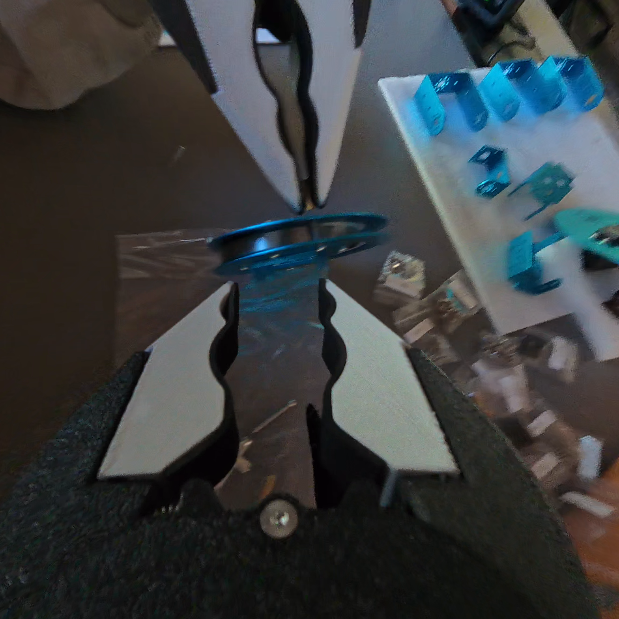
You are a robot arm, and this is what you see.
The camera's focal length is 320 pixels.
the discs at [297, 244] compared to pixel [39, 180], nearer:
the discs at [297, 244]
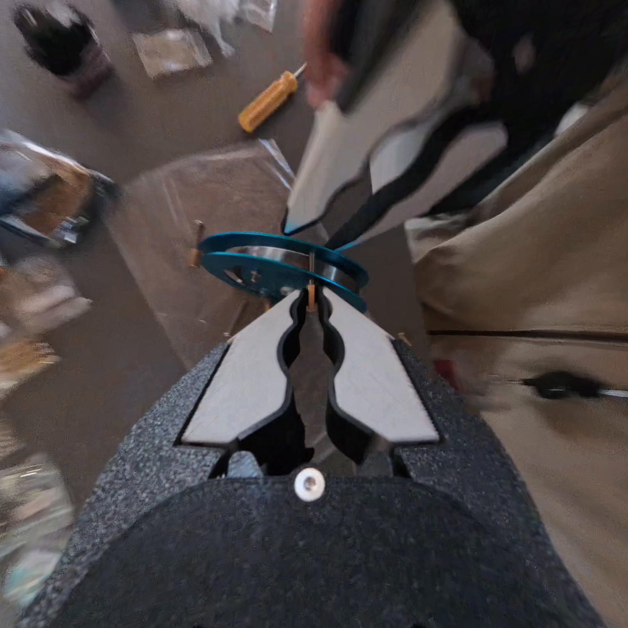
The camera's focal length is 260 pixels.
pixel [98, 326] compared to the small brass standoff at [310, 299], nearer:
the small brass standoff at [310, 299]
